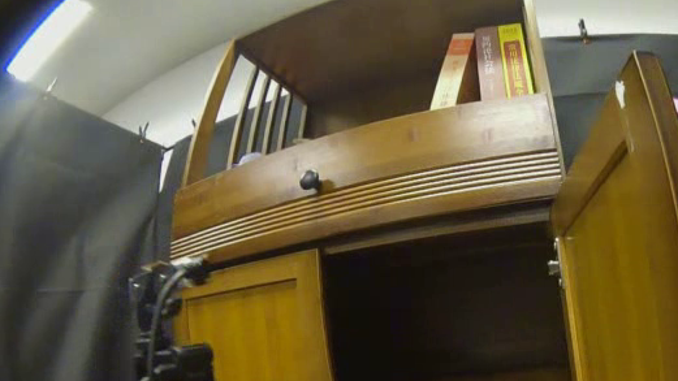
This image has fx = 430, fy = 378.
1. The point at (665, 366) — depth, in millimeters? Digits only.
107
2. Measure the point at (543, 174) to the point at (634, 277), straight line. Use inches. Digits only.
10.4
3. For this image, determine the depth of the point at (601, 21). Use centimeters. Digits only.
104.5
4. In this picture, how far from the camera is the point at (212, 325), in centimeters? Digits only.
56.0
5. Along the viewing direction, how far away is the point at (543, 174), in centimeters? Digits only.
39.6
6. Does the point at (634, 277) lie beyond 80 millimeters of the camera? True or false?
True.
